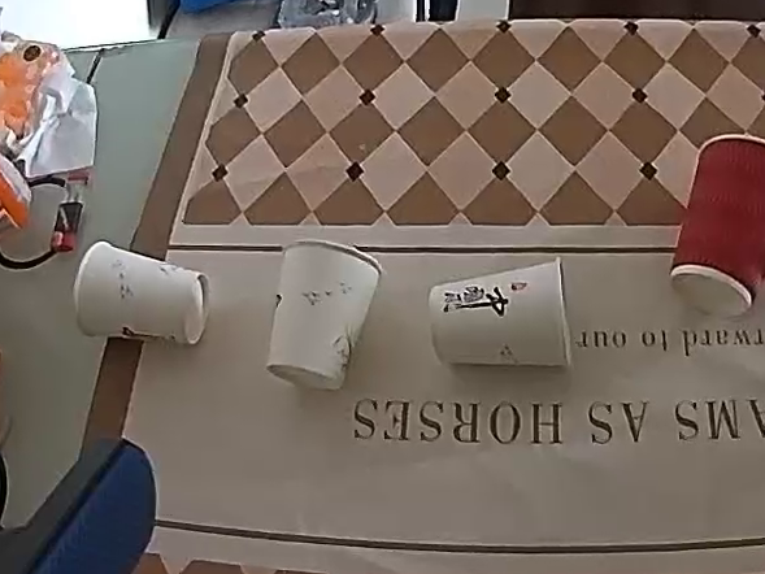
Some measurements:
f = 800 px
To guide a person at the camera from the worktop located at x=109, y=96 to the printed white cup located at x=499, y=314, do I say go left or right?
=> right
If the red ribbed cup located at x=738, y=224 and the worktop located at x=109, y=96 swapped places, would the red ribbed cup located at x=738, y=224 end up farther right in the picture?
=> no
Would shifting the white paper cup located at x=140, y=294 a little to the right in the picture bring it closer to the red ribbed cup located at x=738, y=224 there?
=> yes
If you were moving the white paper cup located at x=140, y=294 instead, would you move it right or left, as the camera sees it, to put it dead centre?
=> right
